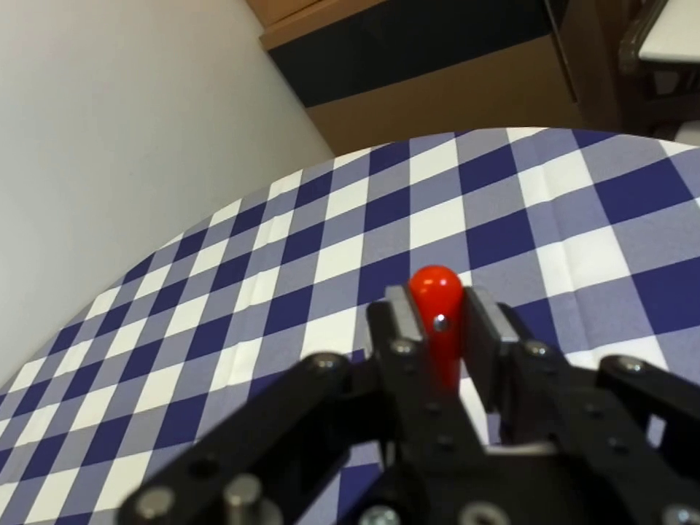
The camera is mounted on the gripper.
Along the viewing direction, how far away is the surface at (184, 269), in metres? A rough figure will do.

That's 0.58 m.

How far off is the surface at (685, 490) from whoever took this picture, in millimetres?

The depth is 77 mm.

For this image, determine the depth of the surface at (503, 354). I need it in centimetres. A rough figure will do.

Depth: 13 cm.

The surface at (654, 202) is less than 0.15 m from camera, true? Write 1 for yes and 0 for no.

0

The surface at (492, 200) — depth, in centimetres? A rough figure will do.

I'd say 39 cm.

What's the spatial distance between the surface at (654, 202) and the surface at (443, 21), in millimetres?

Approximately 700 mm.

